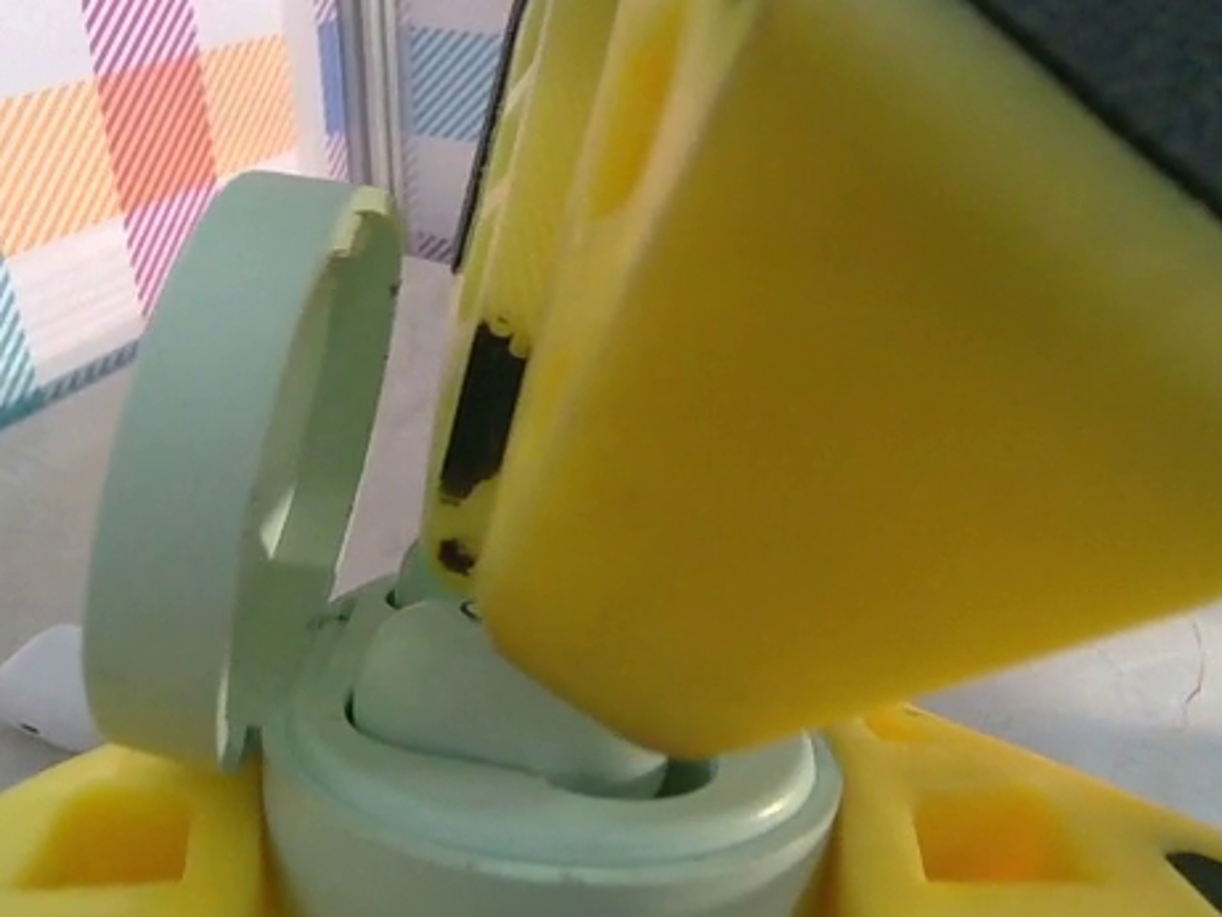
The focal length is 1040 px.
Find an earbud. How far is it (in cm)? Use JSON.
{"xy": [436, 690], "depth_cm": 6.3}
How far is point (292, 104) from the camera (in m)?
0.80
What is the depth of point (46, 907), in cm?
5.6
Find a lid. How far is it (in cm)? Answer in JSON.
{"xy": [247, 417], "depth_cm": 5.2}
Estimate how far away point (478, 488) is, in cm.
8.1
